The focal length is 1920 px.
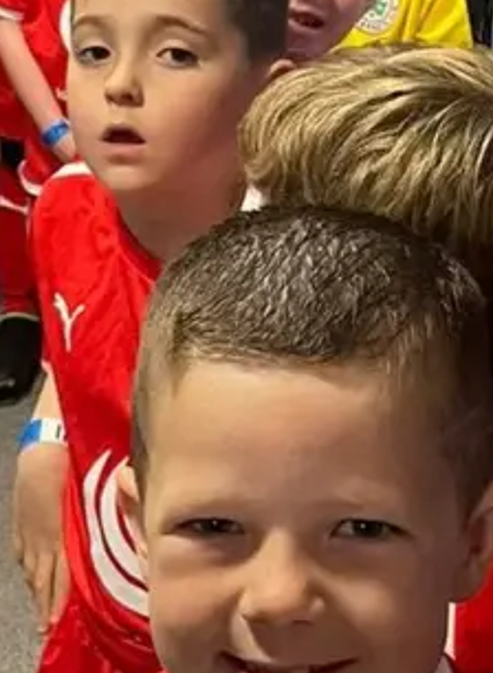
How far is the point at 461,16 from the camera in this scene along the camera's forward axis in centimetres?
227

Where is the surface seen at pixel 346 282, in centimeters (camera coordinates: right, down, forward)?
(4, -2, 85)

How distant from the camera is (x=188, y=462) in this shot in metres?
0.82

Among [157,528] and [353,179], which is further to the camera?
[353,179]

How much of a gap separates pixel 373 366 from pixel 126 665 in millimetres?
885

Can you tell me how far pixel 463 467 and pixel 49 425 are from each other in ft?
3.13

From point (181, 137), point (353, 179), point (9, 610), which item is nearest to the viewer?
point (353, 179)

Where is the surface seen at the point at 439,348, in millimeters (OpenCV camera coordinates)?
(85, 5, 843)

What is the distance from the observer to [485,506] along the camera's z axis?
873mm

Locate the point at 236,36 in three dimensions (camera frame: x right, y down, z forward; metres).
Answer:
(-0.01, -0.24, 1.52)

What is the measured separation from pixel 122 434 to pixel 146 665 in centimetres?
20

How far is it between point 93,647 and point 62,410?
210 millimetres

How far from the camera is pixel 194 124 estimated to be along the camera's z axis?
148 centimetres

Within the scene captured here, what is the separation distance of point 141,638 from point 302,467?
851 mm

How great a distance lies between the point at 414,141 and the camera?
1.07m

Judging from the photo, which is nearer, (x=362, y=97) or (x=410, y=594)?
(x=410, y=594)

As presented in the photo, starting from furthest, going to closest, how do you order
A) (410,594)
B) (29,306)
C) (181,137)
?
(29,306) → (181,137) → (410,594)

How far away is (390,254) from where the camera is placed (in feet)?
2.86

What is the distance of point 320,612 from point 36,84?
114 inches

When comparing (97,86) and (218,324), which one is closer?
(218,324)

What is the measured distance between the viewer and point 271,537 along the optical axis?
0.80 m

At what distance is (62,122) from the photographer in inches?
140

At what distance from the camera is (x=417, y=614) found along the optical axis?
823 millimetres
